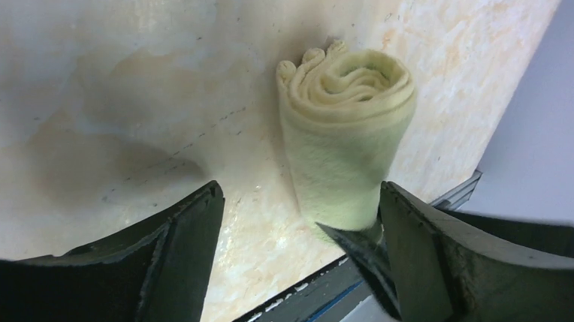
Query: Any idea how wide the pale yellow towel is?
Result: Approx. 0.056 metres
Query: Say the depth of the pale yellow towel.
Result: Approx. 0.144 metres
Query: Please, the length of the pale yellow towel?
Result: Approx. 0.104 metres
